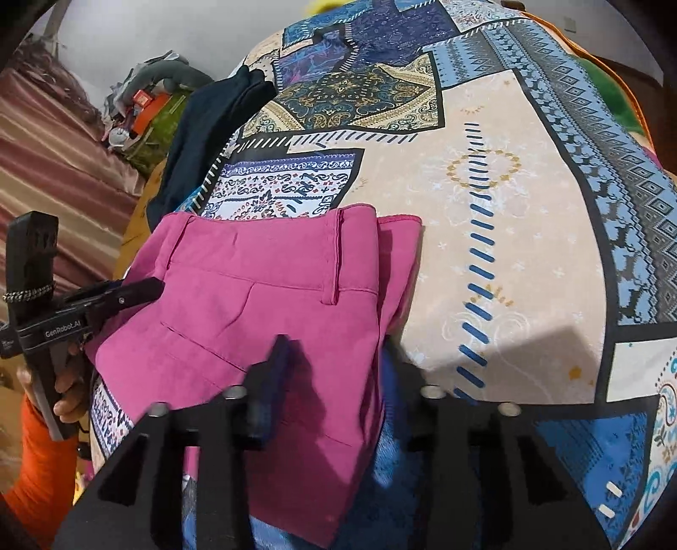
Q1. So how far away from us is pixel (328, 400) in this picture?
A1. Its depth is about 0.100 metres.

Q2. Could you tell me how far apart pixel (384, 482) and pixel (328, 400) really are?
A2. It's about 0.044 metres.

Q3. I'd like to know the distance between pixel (139, 337) and pixel (330, 475).
A3. 0.158 metres or so.

Q4. From this vantage point, how far off is pixel (390, 177)?
A4. 0.183 metres.

Q5. Compute the norm of the vector from pixel (229, 417) to pixel (271, 174).
A5. That's roughly 0.235 metres.

Q6. Taking 0.029 metres as the threshold, is pixel (229, 417) beyond it from the camera? Reply YES or NO.
A6. YES

